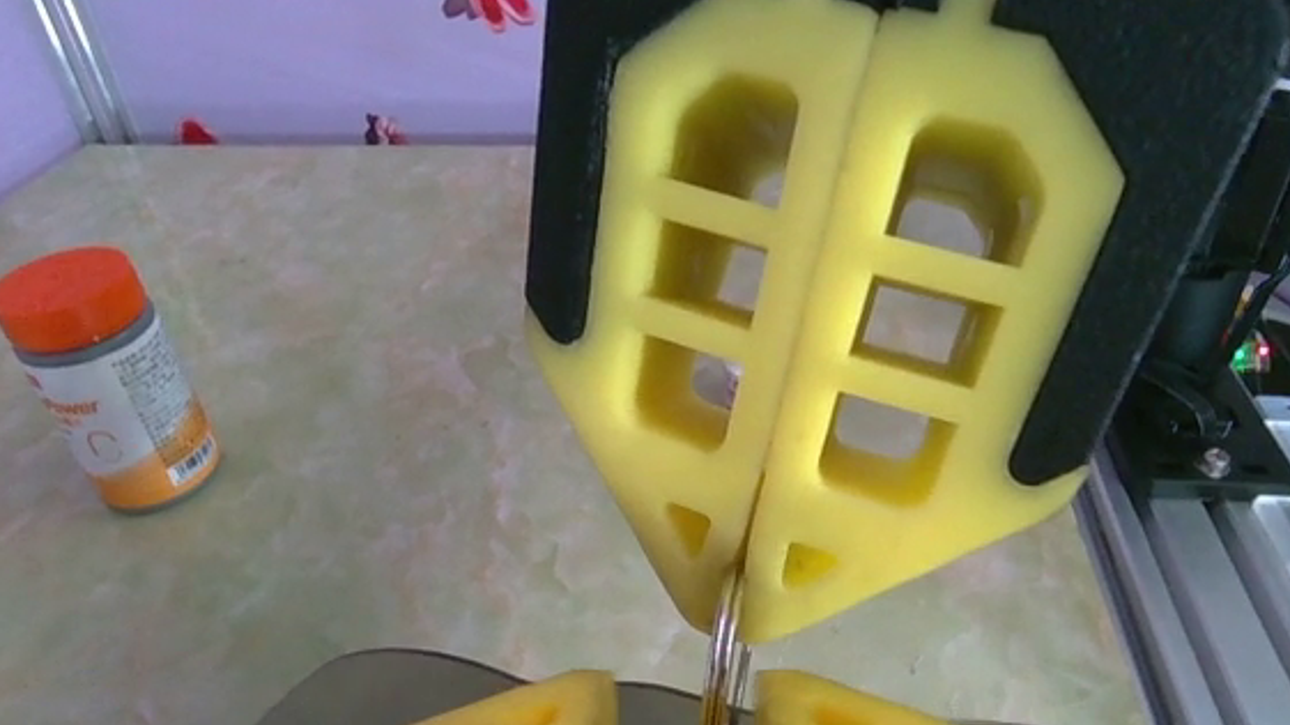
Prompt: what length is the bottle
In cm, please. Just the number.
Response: 11.5

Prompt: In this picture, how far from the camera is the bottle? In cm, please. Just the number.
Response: 35.8

